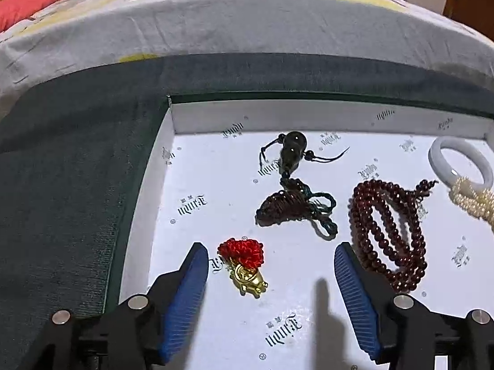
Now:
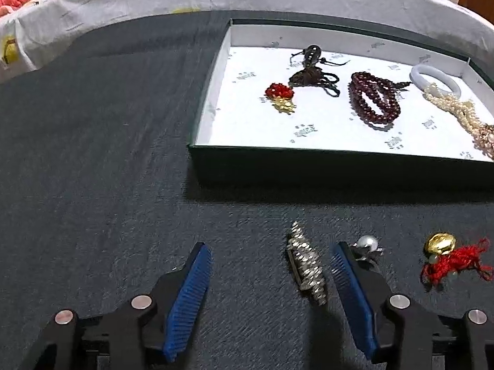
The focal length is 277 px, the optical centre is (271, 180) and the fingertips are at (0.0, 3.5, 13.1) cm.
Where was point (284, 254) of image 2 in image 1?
out of view
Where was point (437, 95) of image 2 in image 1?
[468, 194]
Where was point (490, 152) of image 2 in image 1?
out of view
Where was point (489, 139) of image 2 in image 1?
out of view
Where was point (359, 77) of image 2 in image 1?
[365, 192]
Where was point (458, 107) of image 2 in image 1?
out of view
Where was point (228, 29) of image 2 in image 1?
[167, 111]
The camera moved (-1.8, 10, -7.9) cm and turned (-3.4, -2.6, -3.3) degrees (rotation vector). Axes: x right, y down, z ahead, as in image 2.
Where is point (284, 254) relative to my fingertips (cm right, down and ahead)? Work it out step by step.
Match in image 1: out of view, so can't triangulate
Depth ≈ 14.0 cm
Right of the camera = (x - centre x) · depth / focal length = (284 - 271) · 14.0 / 277 = 0.7 cm
Down from the camera = (y - centre y) · depth / focal length = (254 - 180) · 14.0 / 277 = 3.7 cm
Offset = (right, down, depth) - fingertips = (0.7, 3.7, 14.0) - (0.0, 3.5, 13.1) = (0.7, 0.2, 0.9) cm
Between the fingers? maybe
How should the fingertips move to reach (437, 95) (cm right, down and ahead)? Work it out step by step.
Match in image 1: (468, 194)
Lens distortion: too large to triangulate
Depth ≈ 24.5 cm
Right of the camera ≈ 17.6 cm
Down from the camera ≈ -9.0 cm
Offset = (right, down, depth) - fingertips = (17.6, -9.0, 24.5) - (0.0, 3.5, 13.1) = (17.6, -12.5, 11.4) cm
Between the fingers? no
